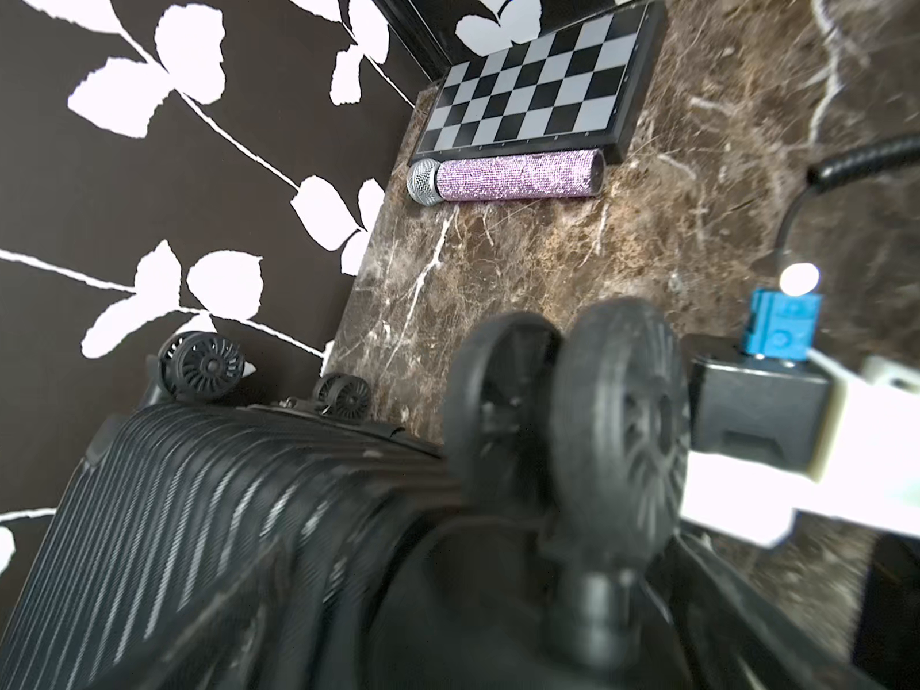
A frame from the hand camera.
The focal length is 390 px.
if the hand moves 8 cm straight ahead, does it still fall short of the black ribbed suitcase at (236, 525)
No.
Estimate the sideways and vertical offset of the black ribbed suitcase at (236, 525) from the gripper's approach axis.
Left: 9.6 cm / down: 4.6 cm.
